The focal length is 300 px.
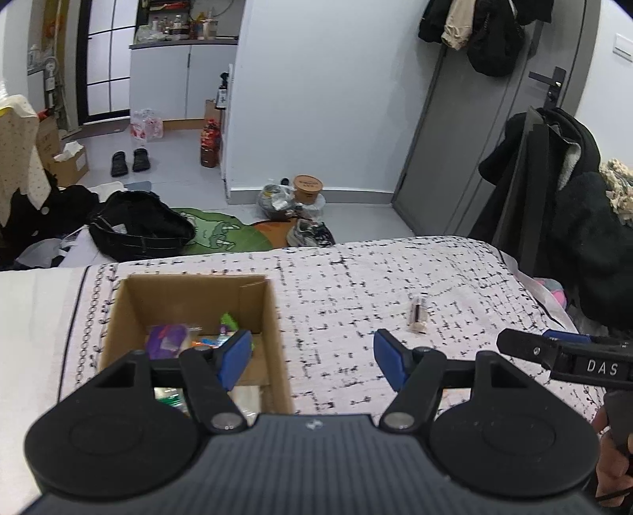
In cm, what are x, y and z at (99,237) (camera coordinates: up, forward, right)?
(9.0, 76.8, -69.0)

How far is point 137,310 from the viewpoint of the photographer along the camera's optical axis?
27.6 cm

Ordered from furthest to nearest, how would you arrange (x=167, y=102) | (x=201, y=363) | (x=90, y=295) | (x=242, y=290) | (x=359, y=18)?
(x=167, y=102), (x=359, y=18), (x=90, y=295), (x=242, y=290), (x=201, y=363)

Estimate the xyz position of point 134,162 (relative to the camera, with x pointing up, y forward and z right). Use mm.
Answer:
(608, 1445, -1064)

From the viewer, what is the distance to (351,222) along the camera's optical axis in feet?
4.809

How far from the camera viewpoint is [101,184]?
1.333m

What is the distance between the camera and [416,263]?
49.1 cm

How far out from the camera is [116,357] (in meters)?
0.207

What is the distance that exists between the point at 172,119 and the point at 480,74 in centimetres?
218.3

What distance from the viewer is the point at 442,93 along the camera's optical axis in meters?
1.161

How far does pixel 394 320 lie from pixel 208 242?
926mm

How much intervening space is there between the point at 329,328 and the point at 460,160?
1143 millimetres

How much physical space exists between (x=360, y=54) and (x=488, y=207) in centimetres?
89.0

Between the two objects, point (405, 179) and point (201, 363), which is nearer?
point (201, 363)

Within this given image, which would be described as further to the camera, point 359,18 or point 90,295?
point 359,18

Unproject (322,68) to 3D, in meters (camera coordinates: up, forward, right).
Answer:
(0.855, 1.078, 0.040)

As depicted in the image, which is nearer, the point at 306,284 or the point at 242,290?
the point at 242,290

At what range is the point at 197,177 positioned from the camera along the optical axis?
4.984 feet

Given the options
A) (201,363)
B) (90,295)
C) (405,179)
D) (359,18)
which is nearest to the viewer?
(201,363)

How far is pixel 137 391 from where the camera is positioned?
0.062 m

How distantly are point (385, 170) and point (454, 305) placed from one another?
1253 millimetres

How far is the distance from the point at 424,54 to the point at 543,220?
113.2 cm

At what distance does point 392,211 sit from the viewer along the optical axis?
1627mm
